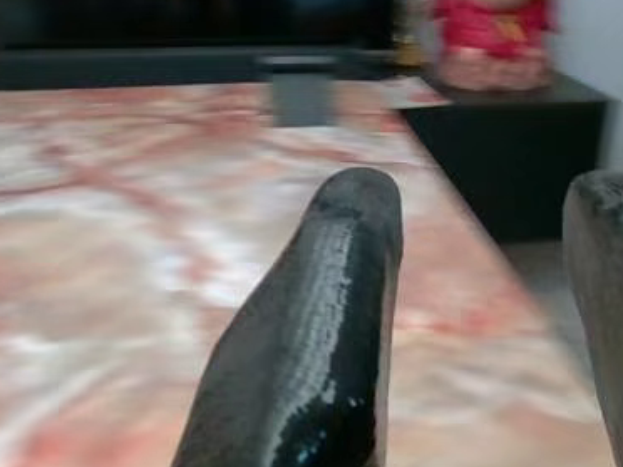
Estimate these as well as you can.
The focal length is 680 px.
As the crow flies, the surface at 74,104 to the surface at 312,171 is 43 cm.
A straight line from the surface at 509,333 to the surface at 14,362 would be 24 cm long.
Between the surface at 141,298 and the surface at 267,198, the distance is 16 cm.
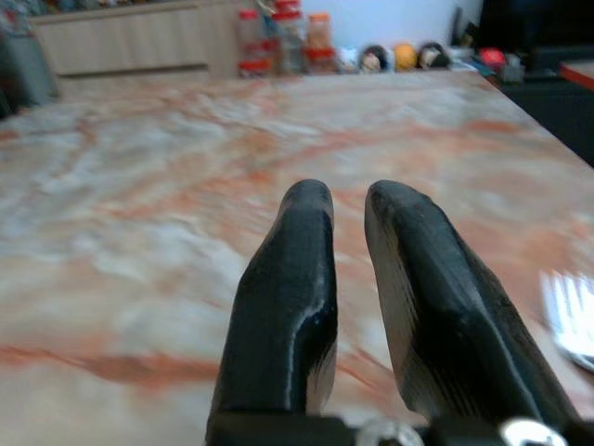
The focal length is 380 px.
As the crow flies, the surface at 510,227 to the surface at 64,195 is 41 cm.
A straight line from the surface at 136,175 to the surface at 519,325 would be 42 cm long.
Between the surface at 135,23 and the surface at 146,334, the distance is 119 cm.
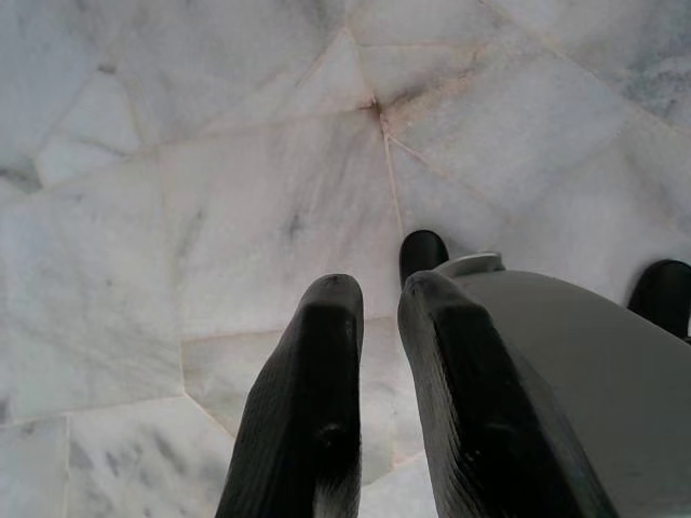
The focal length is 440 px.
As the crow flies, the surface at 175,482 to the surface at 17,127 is 68 cm.
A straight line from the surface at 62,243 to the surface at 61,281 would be 7 cm long.
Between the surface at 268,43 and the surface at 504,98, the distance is 38 cm.
